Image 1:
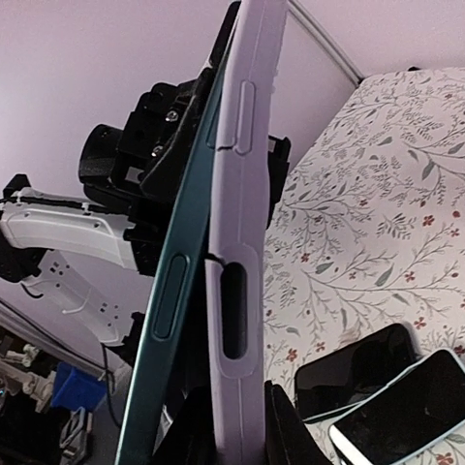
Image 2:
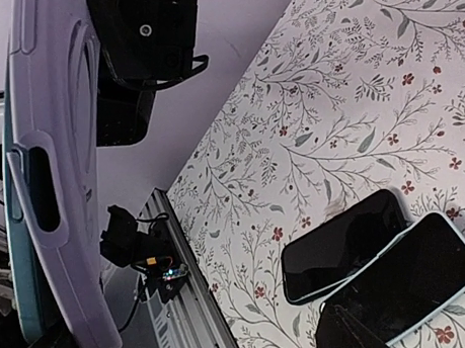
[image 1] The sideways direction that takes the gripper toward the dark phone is right.
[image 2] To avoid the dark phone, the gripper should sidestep left.
